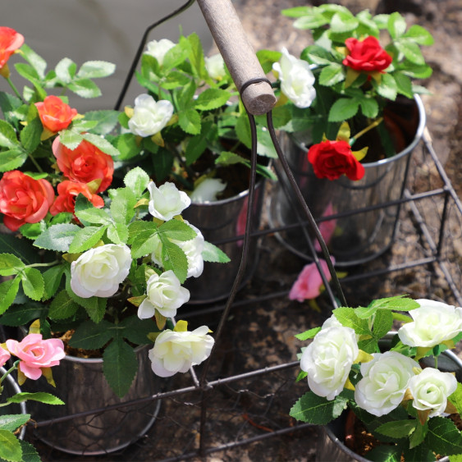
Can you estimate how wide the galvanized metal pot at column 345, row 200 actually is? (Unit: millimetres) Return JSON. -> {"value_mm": 96}
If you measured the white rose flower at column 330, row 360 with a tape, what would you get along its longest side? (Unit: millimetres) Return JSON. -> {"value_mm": 39}
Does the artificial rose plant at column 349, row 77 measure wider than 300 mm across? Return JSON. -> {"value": false}
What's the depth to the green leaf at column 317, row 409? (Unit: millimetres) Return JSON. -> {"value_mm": 669}
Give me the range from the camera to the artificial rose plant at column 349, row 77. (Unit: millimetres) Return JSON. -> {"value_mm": 791}
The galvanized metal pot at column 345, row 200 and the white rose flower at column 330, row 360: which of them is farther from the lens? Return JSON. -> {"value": "galvanized metal pot"}
